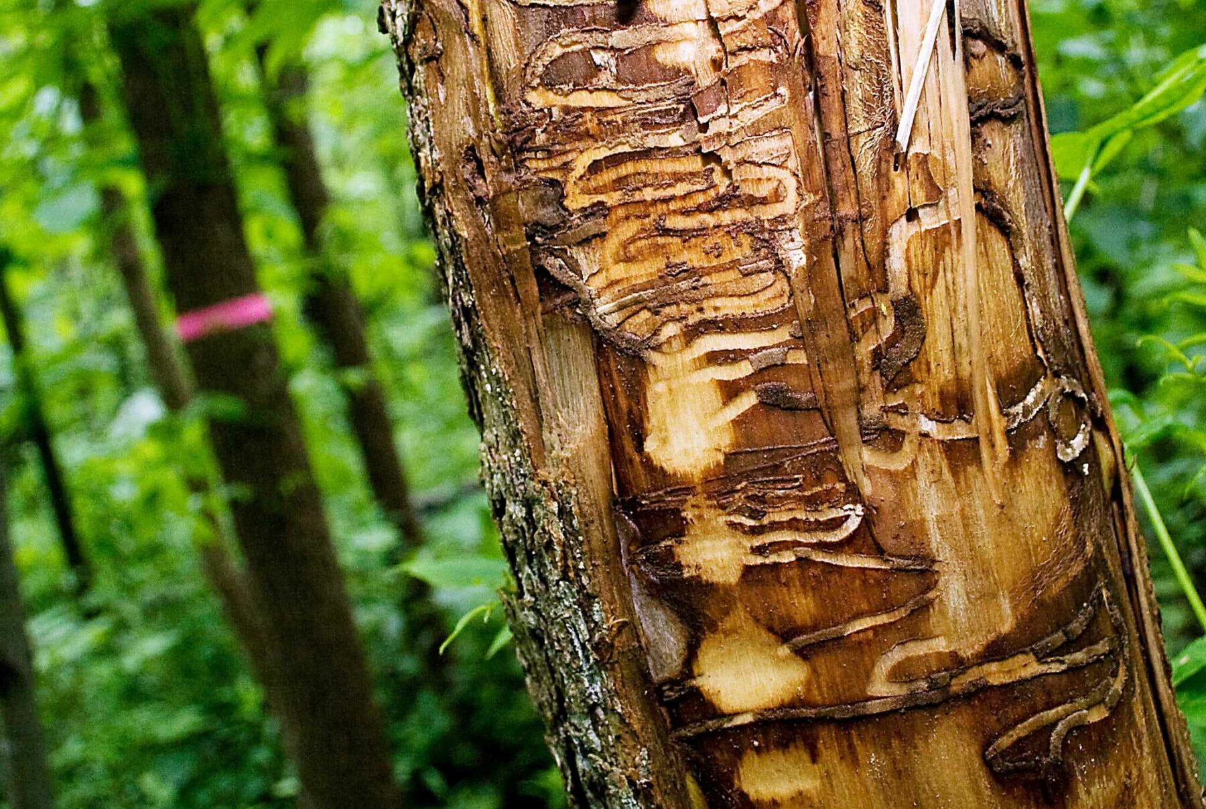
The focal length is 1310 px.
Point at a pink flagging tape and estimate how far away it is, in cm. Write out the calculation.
Position in the image: (224, 316)
Endpoints: (176, 329), (271, 304)
Span in the image = √((271 - 176)² + (329 - 304)²) = 98 px
Real span ≈ 15.9 cm
Depth = focal length × real span / span in the image = 1310 × 15.9 / 98 = 212.5 cm
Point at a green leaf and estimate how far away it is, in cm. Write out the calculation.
Position in the image: (458, 572)
Endpoints: (402, 568), (506, 573)
Span in the image = √((506 - 402)² + (573 - 568)²) = 104 px
Real span ≈ 9.6 cm
Depth = focal length × real span / span in the image = 1310 × 9.6 / 104 = 120.9 cm
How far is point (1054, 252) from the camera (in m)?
1.037
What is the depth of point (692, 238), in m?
1.005
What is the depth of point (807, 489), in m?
1.011
